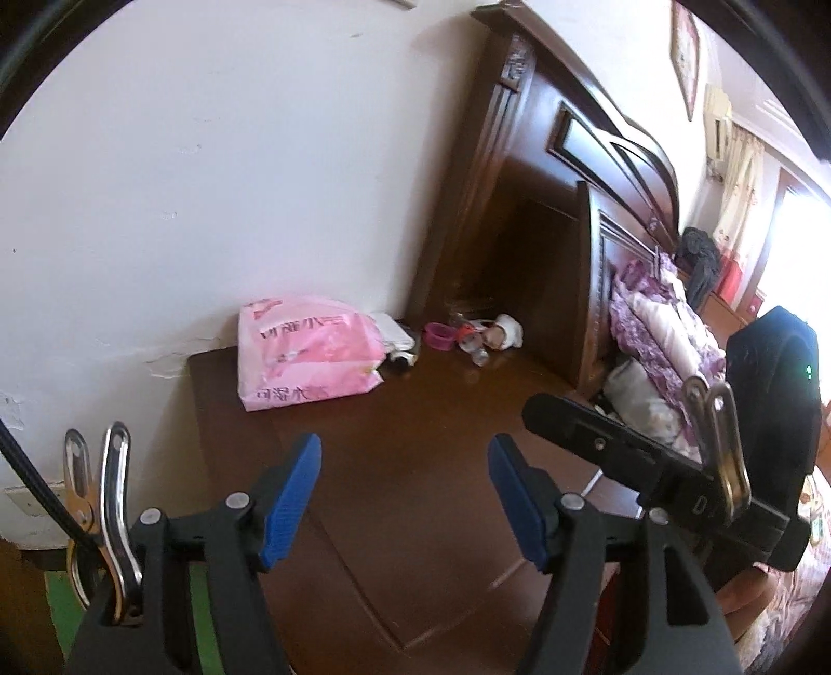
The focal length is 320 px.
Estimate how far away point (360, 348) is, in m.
0.30
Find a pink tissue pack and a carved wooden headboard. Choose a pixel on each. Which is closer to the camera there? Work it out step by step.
Pink tissue pack: at (306, 352), depth: about 27.2 cm
Carved wooden headboard: at (597, 155), depth: about 41.6 cm
Depths: 27.2 < 41.6
Closer to the camera: pink tissue pack
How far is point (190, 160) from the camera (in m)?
0.19
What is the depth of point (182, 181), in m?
0.19
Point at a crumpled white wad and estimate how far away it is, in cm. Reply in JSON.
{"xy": [504, 332], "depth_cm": 42.8}
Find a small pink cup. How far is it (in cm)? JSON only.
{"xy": [438, 335], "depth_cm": 42.9}
